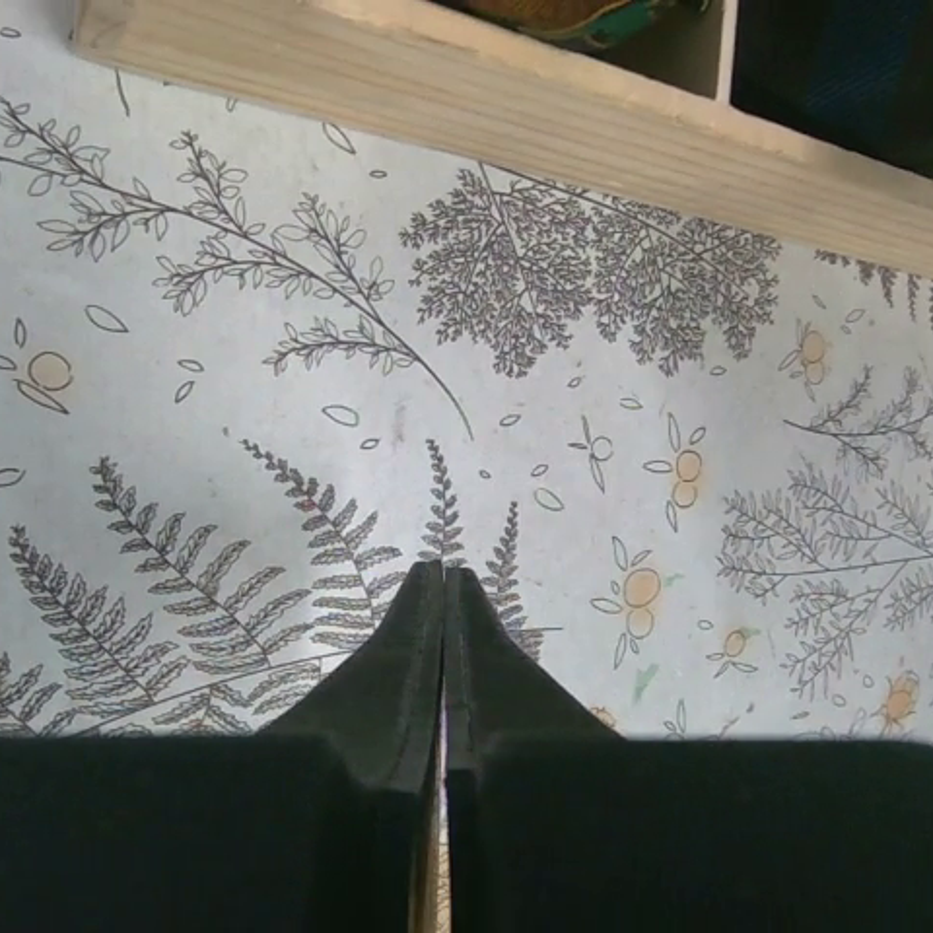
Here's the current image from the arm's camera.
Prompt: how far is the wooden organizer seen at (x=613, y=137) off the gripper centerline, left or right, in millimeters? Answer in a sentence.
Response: Taken left-right from the claw, the wooden organizer seen at (x=613, y=137) is located 33 millimeters right.

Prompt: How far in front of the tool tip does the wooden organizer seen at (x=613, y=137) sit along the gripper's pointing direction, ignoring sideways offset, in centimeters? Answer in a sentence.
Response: Moving straight along its axis, the tool tip reaches the level of the wooden organizer seen at (x=613, y=137) after 8.1 centimeters.

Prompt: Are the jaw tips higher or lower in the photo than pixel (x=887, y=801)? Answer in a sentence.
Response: In the photo, the jaw tips appear higher than pixel (x=887, y=801).

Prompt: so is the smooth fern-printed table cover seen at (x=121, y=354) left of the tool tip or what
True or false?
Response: true

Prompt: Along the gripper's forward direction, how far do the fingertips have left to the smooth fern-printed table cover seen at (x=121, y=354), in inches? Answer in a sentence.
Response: The axial distance from the jaws to the smooth fern-printed table cover seen at (x=121, y=354) is 1.6 inches.

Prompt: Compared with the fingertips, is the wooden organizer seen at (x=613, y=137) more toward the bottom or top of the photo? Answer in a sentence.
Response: The wooden organizer seen at (x=613, y=137) is nearer the top of the photo than the fingertips.

